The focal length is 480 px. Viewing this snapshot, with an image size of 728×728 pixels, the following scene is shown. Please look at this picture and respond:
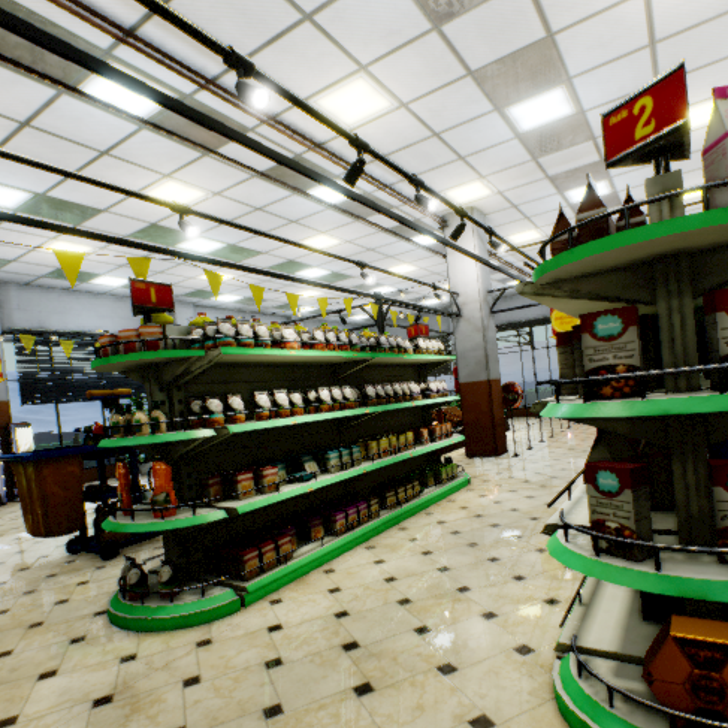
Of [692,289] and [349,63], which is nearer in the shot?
[692,289]

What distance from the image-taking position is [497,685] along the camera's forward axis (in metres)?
2.15

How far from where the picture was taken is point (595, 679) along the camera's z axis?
1.88m

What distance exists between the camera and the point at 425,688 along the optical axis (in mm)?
2205

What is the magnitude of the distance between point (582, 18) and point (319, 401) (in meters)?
4.64

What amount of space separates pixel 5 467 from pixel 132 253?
5615 millimetres

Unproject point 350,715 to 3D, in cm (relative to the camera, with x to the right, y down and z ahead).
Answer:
(-6, 162, 208)

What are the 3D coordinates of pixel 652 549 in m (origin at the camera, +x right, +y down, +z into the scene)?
(1.09, 0.70, 1.68)

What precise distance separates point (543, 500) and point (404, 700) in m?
3.95

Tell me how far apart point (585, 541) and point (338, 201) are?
797cm

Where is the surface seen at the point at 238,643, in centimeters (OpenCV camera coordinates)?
(-78, 176, 291)

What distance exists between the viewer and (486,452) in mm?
9364

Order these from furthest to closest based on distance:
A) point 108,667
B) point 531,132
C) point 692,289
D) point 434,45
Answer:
point 531,132 > point 434,45 > point 108,667 > point 692,289

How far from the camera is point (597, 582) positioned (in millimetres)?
2804

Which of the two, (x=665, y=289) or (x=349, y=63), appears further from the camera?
(x=349, y=63)

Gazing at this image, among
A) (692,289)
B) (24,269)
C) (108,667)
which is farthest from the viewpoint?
(24,269)

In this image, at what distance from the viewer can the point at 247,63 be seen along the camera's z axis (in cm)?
282

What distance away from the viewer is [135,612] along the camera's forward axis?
10.9 feet

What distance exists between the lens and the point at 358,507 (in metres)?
4.84

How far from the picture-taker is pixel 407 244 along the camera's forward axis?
11.7 m

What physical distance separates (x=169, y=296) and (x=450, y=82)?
4.19 metres

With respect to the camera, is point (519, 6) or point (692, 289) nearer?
point (692, 289)

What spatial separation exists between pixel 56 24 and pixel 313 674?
5681 millimetres
